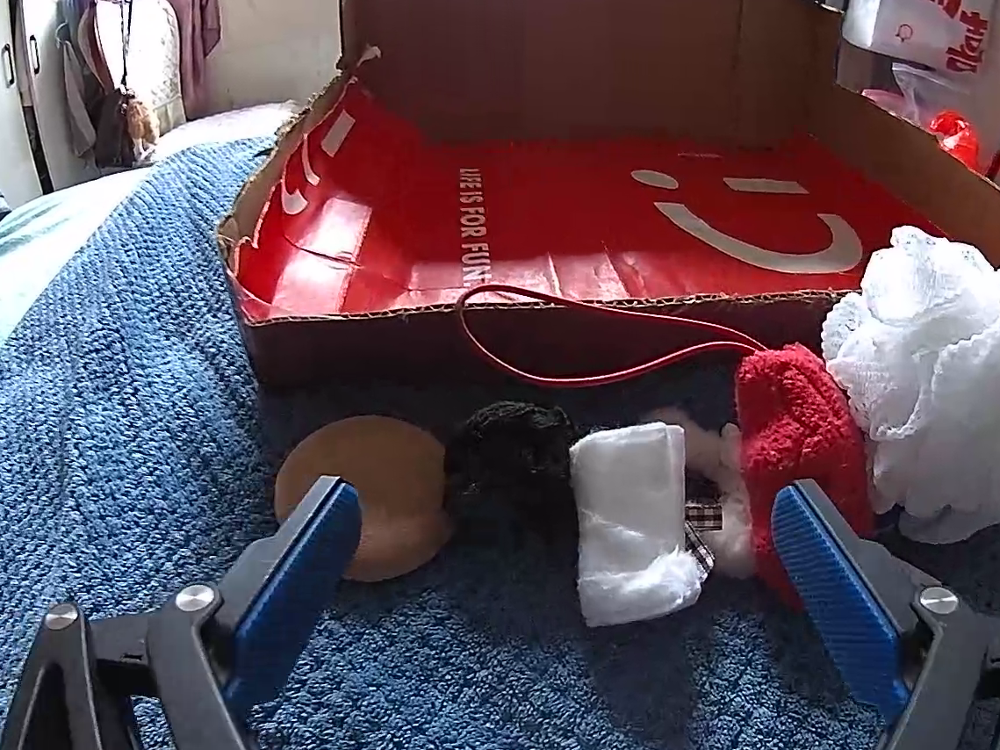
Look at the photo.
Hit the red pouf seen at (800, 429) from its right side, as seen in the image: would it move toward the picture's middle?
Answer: yes
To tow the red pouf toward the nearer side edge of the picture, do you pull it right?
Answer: yes
